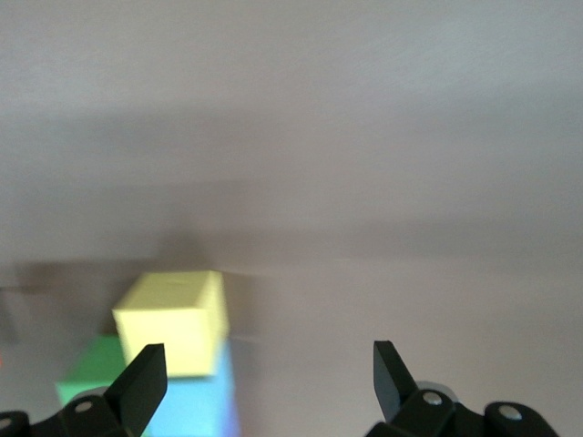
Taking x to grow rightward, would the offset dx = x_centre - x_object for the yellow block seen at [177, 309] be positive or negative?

positive

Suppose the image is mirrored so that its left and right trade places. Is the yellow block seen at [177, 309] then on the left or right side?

right

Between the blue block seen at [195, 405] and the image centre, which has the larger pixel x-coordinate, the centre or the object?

the centre

